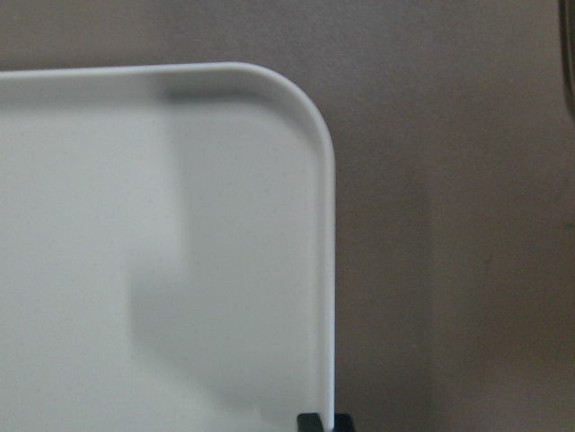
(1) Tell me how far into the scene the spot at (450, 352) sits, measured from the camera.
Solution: 160 mm
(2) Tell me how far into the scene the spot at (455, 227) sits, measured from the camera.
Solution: 157 mm
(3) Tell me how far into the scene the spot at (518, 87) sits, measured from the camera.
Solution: 152 mm
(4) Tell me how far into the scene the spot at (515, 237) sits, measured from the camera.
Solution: 156 mm
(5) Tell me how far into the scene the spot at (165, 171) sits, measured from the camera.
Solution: 159 mm
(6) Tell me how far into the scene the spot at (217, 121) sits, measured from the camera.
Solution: 158 mm
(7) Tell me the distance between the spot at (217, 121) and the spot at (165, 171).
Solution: 28 mm
